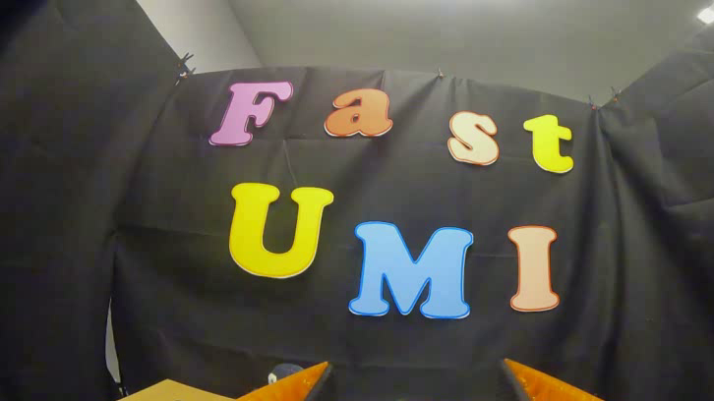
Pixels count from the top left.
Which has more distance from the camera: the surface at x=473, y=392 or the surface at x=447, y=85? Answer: the surface at x=447, y=85
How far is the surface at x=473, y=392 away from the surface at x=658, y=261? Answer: 75.4 cm
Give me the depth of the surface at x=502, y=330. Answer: 80.5 cm
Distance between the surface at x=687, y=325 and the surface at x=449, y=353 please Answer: 75.0 cm
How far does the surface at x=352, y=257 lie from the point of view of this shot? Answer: 93.9 cm
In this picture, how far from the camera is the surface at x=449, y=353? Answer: 80.5 cm
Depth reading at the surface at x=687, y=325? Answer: 46.7 cm
